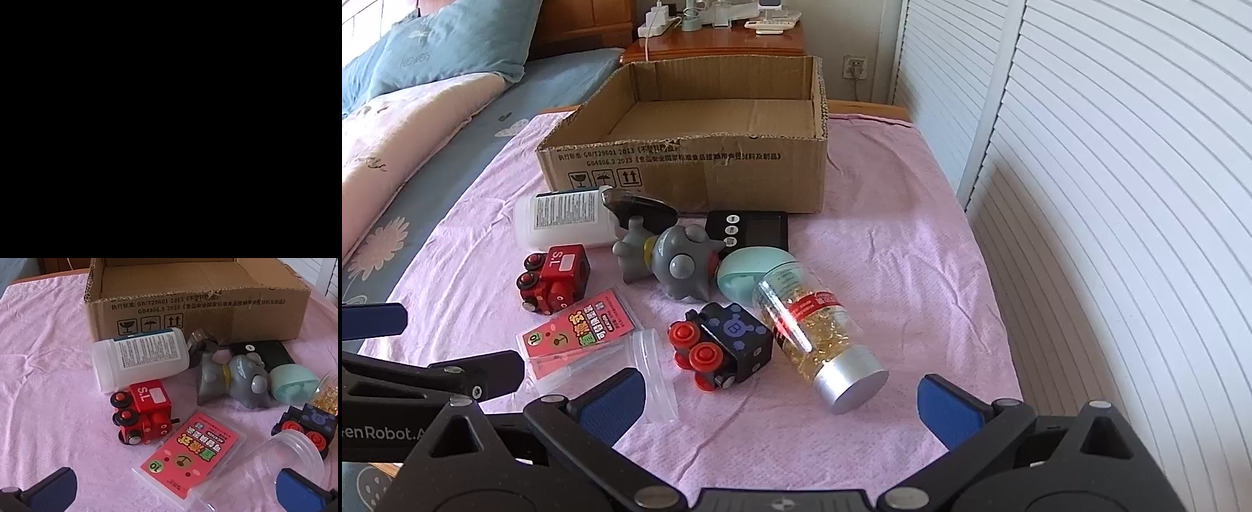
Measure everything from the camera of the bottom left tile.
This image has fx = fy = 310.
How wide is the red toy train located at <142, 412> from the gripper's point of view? 5.1 cm.
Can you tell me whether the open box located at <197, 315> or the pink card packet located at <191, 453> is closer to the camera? The pink card packet.
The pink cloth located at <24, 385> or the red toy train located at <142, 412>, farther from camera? The pink cloth.
